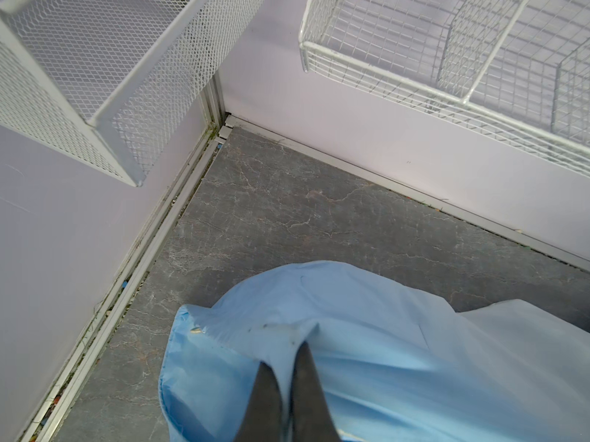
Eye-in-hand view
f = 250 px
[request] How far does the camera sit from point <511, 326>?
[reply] 0.390 metres, roughly.
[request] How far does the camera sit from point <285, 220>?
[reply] 0.459 metres, roughly.
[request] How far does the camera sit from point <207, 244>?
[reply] 0.428 metres, roughly.
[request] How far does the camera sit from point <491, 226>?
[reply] 0.511 metres, roughly.
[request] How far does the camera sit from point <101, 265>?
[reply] 0.382 metres, roughly.
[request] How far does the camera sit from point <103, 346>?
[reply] 0.367 metres, roughly.
